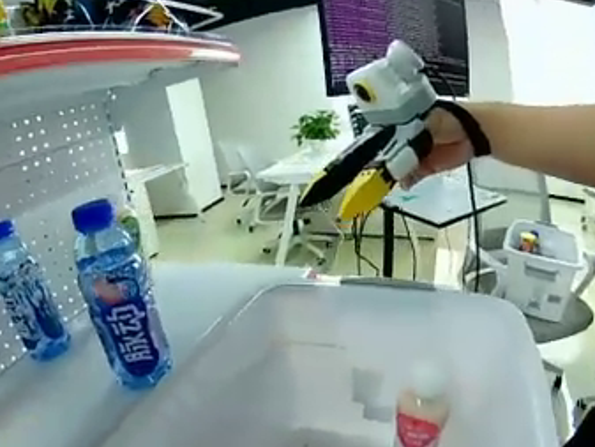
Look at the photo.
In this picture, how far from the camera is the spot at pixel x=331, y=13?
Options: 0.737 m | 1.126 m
0.737 m

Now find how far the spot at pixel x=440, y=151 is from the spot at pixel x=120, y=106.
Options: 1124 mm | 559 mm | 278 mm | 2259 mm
559 mm

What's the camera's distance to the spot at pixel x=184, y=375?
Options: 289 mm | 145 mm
289 mm

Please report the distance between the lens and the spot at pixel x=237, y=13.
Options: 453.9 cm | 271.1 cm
453.9 cm

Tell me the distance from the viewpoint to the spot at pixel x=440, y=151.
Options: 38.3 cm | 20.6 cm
38.3 cm

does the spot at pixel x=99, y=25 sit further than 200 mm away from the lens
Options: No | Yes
Yes

